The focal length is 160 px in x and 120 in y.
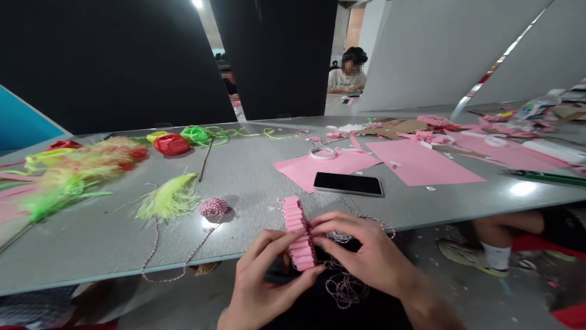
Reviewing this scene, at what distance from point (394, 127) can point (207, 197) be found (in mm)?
851

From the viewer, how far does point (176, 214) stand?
0.368 metres

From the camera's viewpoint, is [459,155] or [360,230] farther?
[459,155]

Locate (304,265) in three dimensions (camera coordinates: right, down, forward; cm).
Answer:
(1.4, 16.3, 19.3)

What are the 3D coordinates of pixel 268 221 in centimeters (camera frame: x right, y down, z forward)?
(-5.2, 15.8, 34.0)

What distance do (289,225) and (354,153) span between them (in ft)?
1.461

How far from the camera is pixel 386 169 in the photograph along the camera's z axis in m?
0.485

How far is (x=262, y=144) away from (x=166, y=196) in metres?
0.389

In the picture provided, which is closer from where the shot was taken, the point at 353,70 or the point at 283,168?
the point at 283,168

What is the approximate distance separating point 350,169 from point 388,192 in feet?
0.421

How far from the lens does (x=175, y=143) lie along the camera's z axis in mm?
616

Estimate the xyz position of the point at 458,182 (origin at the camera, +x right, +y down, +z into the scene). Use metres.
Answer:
(0.450, 0.062, 0.427)

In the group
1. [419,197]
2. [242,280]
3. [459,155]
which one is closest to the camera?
[242,280]

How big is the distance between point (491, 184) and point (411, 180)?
0.670ft

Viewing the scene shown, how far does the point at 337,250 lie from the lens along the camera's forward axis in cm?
20.1

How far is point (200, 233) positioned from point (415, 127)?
3.119ft

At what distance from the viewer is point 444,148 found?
59.2 centimetres

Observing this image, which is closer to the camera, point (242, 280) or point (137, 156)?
point (242, 280)

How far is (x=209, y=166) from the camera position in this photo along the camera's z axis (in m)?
0.547

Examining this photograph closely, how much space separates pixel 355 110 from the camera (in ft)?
3.841

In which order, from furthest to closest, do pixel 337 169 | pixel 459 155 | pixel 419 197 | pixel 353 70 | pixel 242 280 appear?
pixel 353 70
pixel 459 155
pixel 337 169
pixel 419 197
pixel 242 280

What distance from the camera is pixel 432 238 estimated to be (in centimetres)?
108.7

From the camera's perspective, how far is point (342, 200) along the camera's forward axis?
0.380 meters
